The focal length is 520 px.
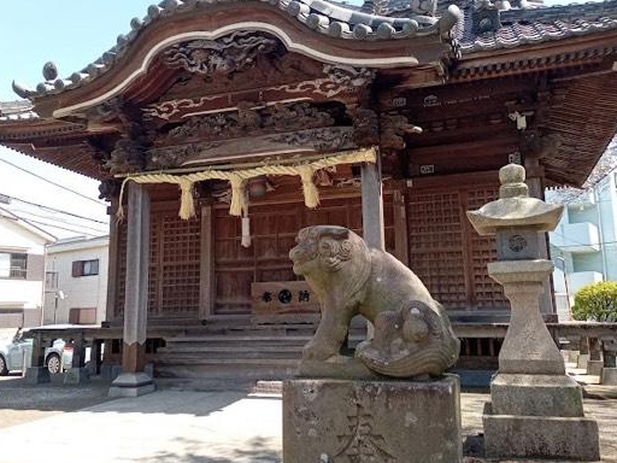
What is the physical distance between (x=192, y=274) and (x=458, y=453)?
8.90m

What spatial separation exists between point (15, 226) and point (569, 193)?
29.3 m

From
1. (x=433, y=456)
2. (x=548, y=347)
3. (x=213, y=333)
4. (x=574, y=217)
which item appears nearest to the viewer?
(x=433, y=456)

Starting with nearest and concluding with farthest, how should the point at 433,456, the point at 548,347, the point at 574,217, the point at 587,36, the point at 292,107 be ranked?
the point at 433,456 < the point at 548,347 < the point at 587,36 < the point at 292,107 < the point at 574,217

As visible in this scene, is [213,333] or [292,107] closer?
[292,107]

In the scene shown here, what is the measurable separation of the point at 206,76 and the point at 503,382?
6.18 metres

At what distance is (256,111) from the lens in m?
8.27

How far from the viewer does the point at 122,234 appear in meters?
11.3

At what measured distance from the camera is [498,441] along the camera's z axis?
4.54m

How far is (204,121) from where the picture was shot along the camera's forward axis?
8.66 m

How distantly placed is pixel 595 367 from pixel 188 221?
8647 millimetres

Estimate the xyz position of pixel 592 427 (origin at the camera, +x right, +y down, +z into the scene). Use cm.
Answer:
(230, 159, 433)

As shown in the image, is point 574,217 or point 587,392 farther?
point 574,217

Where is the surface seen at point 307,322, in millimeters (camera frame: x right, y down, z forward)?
(-16, 1700, 9787)

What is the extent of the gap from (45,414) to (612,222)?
1420 inches

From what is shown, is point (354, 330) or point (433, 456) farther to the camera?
point (354, 330)

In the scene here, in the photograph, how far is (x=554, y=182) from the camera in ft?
39.6

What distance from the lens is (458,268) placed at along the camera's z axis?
937 centimetres

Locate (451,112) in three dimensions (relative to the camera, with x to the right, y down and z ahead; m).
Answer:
(2.48, -2.07, 9.10)

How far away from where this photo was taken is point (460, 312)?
29.8ft

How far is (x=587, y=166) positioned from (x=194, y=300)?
9.03 metres

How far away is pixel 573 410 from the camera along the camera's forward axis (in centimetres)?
446

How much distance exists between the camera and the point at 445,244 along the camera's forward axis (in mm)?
9469
